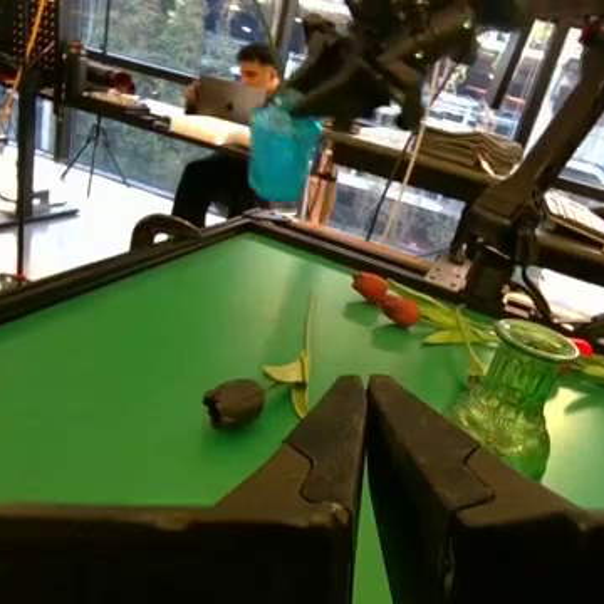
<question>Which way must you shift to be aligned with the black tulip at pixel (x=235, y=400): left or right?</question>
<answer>left</answer>
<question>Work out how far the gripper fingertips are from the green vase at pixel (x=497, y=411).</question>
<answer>25.9 centimetres</answer>
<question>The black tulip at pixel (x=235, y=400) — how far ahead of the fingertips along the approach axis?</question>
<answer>24.8 centimetres</answer>
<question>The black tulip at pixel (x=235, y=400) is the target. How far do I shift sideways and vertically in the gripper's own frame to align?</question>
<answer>6.7 centimetres left; 14.0 centimetres down</answer>
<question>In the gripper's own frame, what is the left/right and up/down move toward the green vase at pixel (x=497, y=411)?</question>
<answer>10.5 centimetres right; 12.2 centimetres down</answer>
